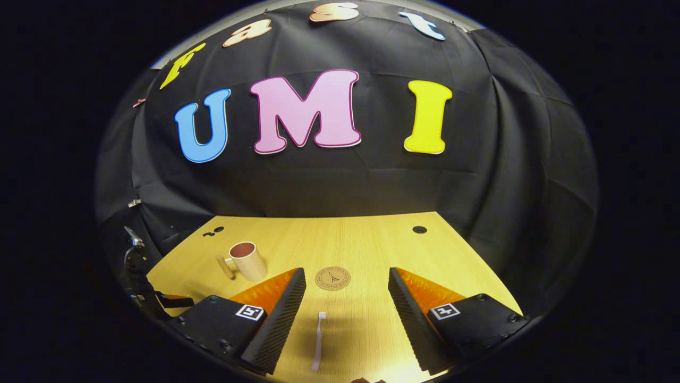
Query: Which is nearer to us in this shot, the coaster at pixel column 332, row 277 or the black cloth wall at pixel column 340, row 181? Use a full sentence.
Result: Between the coaster at pixel column 332, row 277 and the black cloth wall at pixel column 340, row 181, the one that comes first in depth is the coaster.
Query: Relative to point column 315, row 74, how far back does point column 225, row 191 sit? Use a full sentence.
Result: The camera's distance to point column 225, row 191 is greater than its distance to point column 315, row 74 by 20.3 centimeters.
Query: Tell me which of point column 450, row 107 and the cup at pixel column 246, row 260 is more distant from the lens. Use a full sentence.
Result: Of the two, point column 450, row 107 and the cup at pixel column 246, row 260, the farther is point column 450, row 107.
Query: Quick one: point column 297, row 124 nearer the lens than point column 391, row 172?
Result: Yes
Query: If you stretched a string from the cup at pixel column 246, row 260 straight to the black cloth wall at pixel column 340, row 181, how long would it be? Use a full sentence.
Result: Measured point to point, the cup at pixel column 246, row 260 and the black cloth wall at pixel column 340, row 181 are 40.5 centimeters apart.
